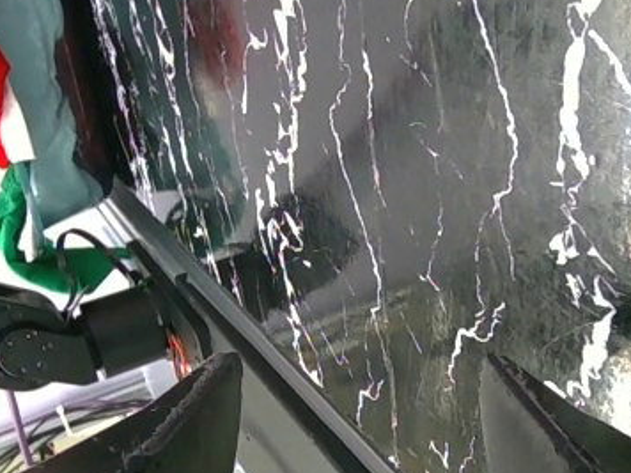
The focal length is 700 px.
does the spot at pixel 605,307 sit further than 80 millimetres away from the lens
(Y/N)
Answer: Y
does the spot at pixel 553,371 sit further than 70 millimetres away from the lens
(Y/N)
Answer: Y
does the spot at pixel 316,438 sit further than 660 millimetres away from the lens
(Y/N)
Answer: N
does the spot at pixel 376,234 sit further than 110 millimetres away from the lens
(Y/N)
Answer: Y
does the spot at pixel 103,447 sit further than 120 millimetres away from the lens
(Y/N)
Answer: N
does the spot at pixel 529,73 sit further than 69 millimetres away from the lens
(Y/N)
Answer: Y
